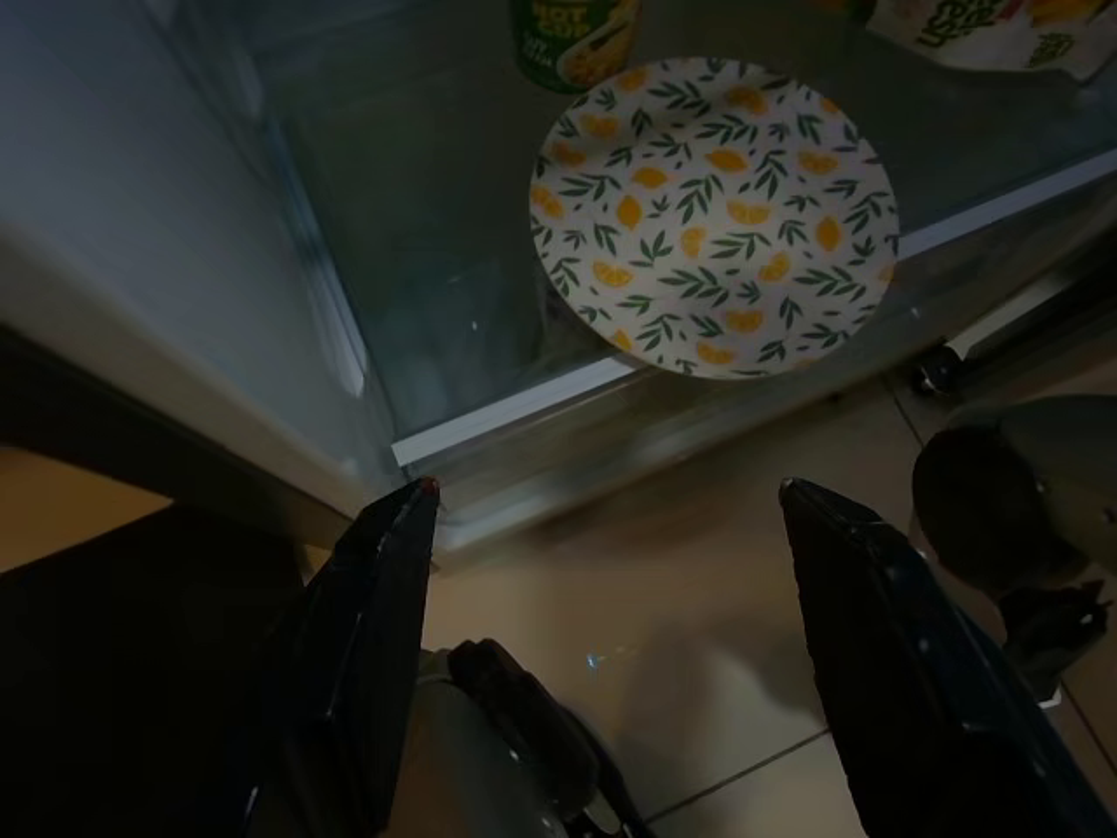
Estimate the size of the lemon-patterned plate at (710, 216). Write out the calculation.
Real size ~ 13.0 cm
Edges: (542, 152), (886, 284)
Size in the image = sqrt((886 - 542)**2 + (284 - 152)**2) = 368 px
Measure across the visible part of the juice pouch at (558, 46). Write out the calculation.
Real size ~ 4.1 cm
Edges: (515, 46), (629, 46)
Size in the image = 629 - 515 = 114 px
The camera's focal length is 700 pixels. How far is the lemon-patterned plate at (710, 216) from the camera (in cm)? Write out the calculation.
Depth = focal length * real size / size in the image = 700 * 13.0 / 368 = 24.7 cm
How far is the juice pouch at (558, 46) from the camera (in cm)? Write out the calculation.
Depth = focal length * real size / size in the image = 700 * 4.1 / 114 = 25.2 cm
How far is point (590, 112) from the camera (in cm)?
25.6
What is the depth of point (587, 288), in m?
0.239
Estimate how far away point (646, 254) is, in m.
0.244
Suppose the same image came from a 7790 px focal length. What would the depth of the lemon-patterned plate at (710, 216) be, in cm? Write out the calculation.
Depth = focal length * real size / size in the image = 7790 * 13.0 / 368 = 275.2 cm
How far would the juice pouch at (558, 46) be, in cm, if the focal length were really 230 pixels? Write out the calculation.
Depth = focal length * real size / size in the image = 230 * 4.1 / 114 = 8.3 cm
